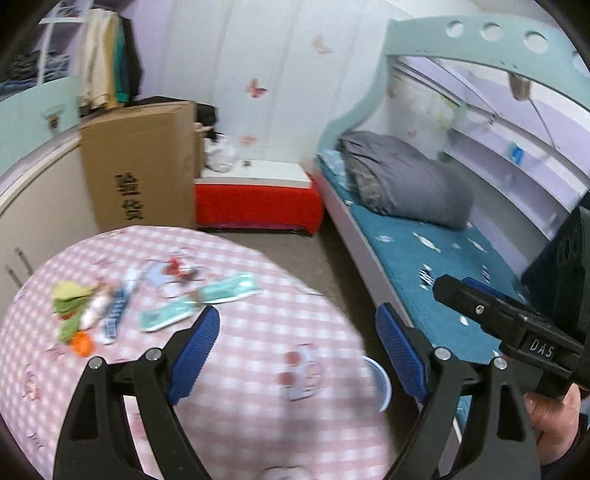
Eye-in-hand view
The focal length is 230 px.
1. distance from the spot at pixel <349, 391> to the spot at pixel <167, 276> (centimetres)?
26.5 centimetres
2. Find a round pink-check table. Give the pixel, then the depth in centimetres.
<258, 369>, 20.7 centimetres
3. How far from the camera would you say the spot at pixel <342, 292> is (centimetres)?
125.2 centimetres
